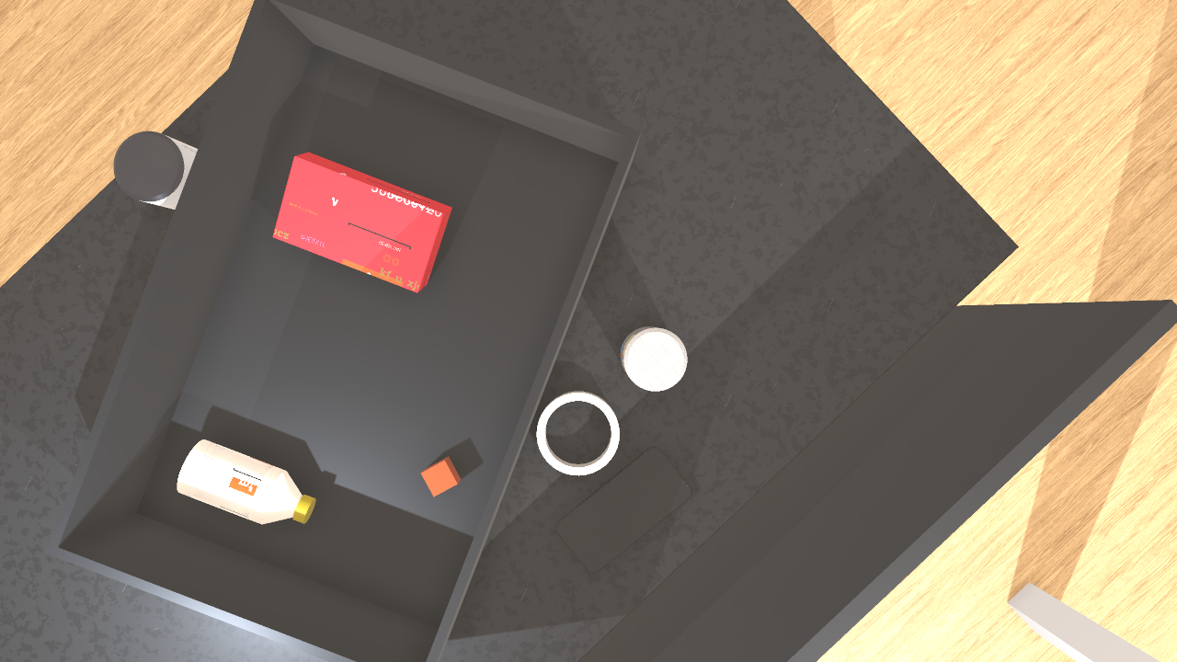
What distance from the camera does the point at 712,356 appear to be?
1131 millimetres

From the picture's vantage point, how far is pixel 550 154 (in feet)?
3.690

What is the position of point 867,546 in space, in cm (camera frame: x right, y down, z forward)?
(29.8, 23.0, 104.1)

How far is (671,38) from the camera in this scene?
3.693ft

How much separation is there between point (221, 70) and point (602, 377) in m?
1.373

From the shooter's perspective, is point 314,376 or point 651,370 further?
point 314,376

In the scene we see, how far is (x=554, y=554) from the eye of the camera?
44.69 inches

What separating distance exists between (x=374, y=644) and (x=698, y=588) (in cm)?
51.2

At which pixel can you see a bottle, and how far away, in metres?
[242, 485], 1.068 metres

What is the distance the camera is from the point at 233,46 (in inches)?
81.51

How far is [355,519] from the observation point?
1131 mm

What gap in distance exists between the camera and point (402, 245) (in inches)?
42.33

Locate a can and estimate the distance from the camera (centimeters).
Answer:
(154, 167), 101.8 centimeters

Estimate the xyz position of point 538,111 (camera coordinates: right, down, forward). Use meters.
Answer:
(-0.052, -0.226, 1.006)

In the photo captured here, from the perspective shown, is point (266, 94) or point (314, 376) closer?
point (266, 94)

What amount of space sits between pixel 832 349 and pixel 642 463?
257 mm

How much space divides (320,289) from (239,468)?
0.220 metres

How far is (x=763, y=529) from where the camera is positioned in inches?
53.48
